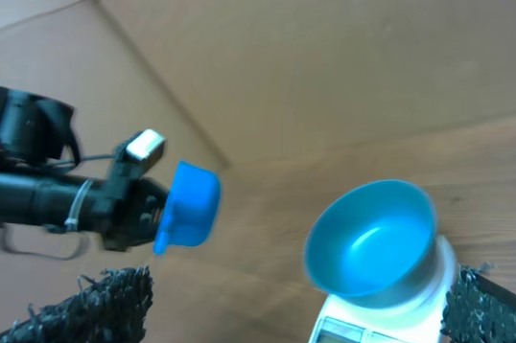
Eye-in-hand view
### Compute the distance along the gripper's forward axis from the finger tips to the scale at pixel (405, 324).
About 17.0 centimetres, forward only.

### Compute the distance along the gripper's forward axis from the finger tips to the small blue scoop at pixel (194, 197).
About 19.5 centimetres, forward only.

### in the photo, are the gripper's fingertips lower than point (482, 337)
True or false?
False.

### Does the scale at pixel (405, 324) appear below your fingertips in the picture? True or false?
True.

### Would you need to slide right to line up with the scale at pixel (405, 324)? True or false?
true

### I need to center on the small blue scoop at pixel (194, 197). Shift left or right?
Left!

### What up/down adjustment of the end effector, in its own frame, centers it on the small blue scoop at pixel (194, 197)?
Move the gripper 8.0 centimetres down.

